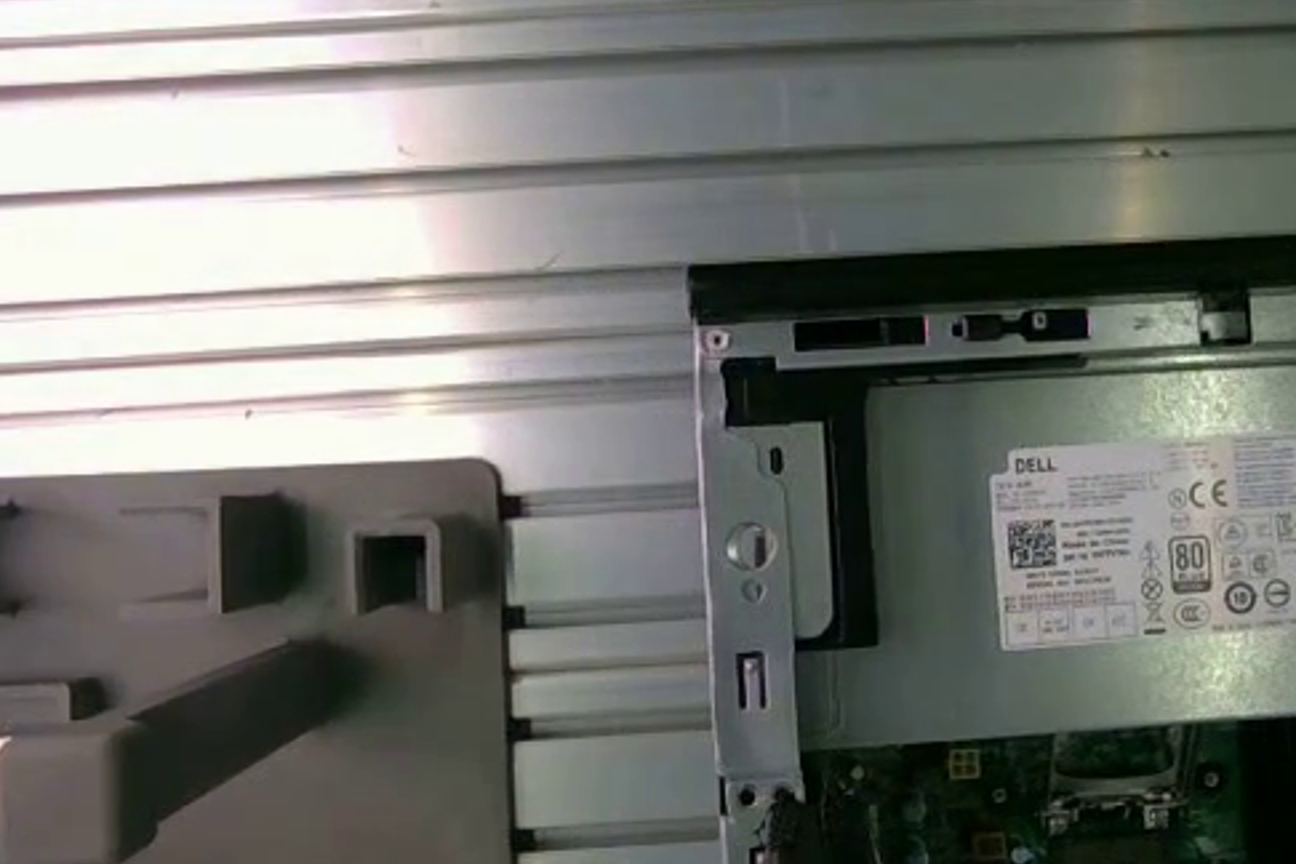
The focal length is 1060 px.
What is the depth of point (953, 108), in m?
0.39
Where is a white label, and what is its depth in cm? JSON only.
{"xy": [1180, 534], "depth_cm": 22.6}
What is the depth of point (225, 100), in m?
0.38
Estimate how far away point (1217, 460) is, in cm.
22.6
